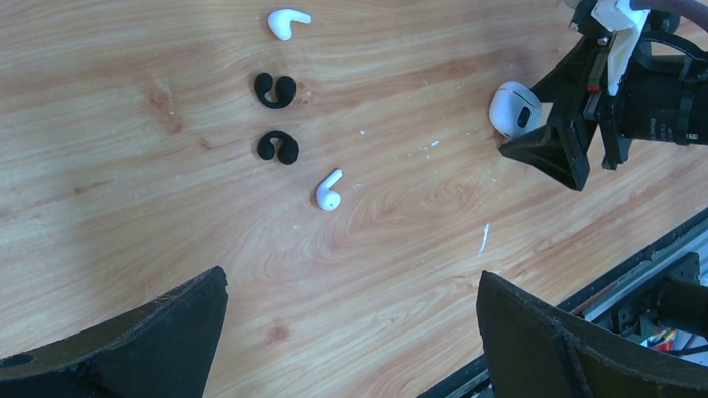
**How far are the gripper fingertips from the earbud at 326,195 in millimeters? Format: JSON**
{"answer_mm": 171}

